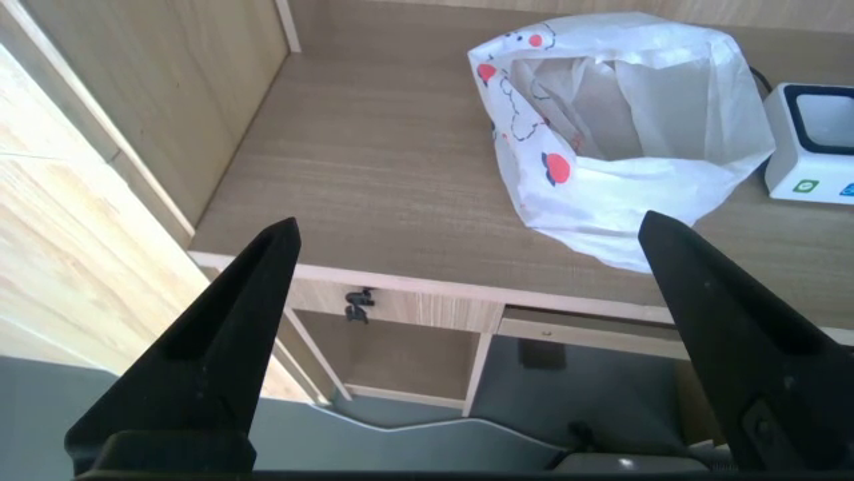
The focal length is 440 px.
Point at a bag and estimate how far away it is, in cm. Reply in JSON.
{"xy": [621, 95], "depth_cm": 52.3}
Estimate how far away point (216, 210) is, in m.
0.449
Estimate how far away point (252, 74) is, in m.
0.514
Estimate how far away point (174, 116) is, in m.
0.394
